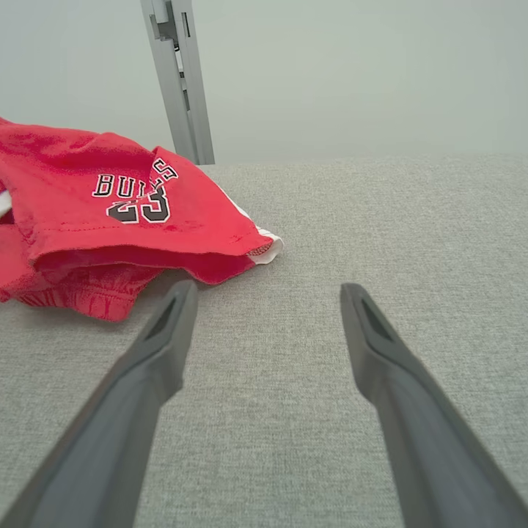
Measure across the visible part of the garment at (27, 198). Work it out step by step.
Physical span ≈ 10.8 cm
Edges: (0, 299), (46, 128)
Apparent span = √((46 − 0)² + (299 − 128)²) = 177 px
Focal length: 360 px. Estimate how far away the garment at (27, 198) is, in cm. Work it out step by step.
Depth = focal length × physical span ÷ apparent span = 360 × 10.8 ÷ 177 = 22.0 cm
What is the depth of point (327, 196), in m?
0.324
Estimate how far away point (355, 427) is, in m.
0.165
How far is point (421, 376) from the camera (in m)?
0.074
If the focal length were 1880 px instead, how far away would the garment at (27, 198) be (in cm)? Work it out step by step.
Depth = focal length × physical span ÷ apparent span = 1880 × 10.8 ÷ 177 = 114.7 cm
